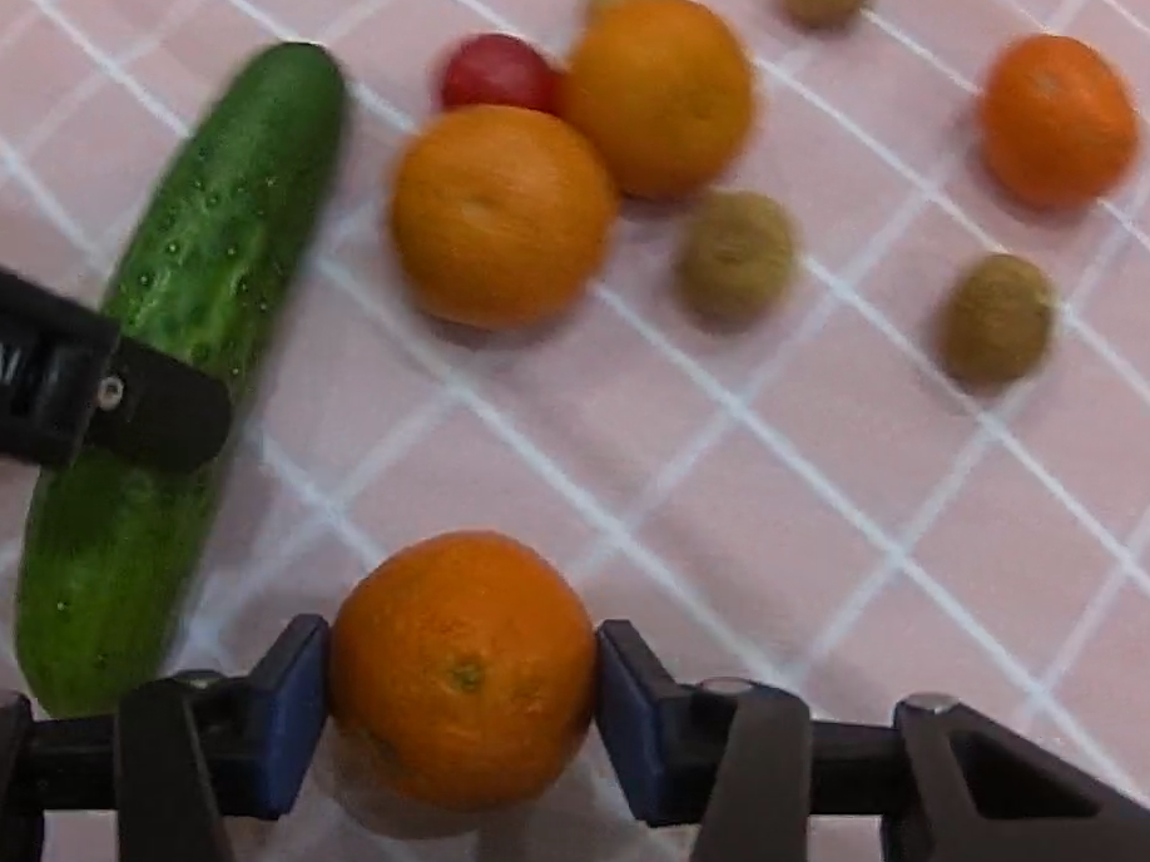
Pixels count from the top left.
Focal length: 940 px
Moving the orange at column 461, row 674 horizontally to reach the cucumber: right or left? left
From the cucumber, which vertical direction in the image leads to the orange at column 461, row 674? Say up or down. down
Is a finger opening of 0.02m wide enough for the orange at column 461, row 674? nope
If the robot picked up the orange at column 461, row 674 and carried it to the cucumber, would that object end up farther from the camera or closer to it than where it started? farther
